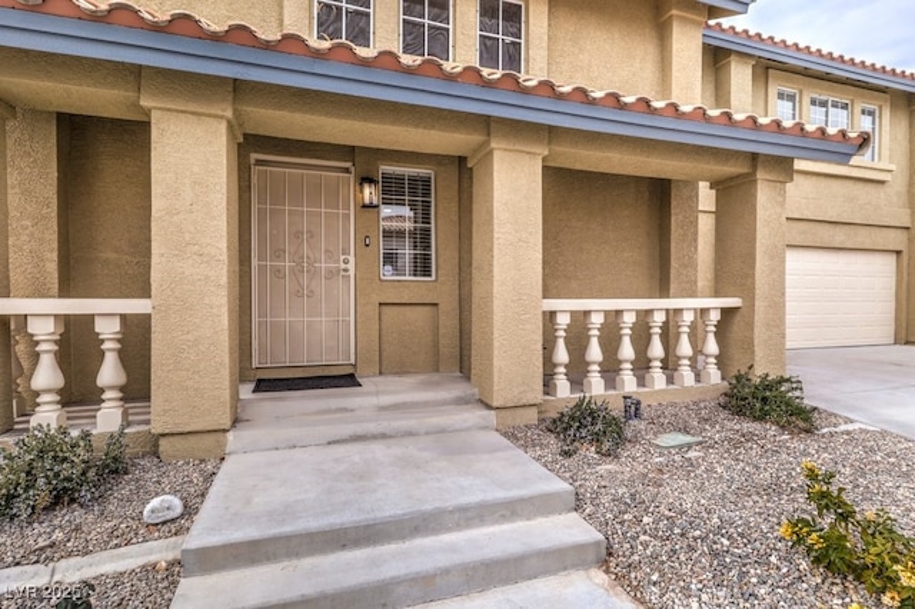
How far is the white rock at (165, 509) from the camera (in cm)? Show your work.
Opposite edges: (142, 515), (183, 502)
Actual size: about 28.4 cm
Apparent size = sqrt((183 - 142)^2 + (515 - 502)^2) = 43 px
Focal length: about 450 px
Depth = focal length * actual size / apparent size = 450 * 28.4 / 43 = 297.2 cm
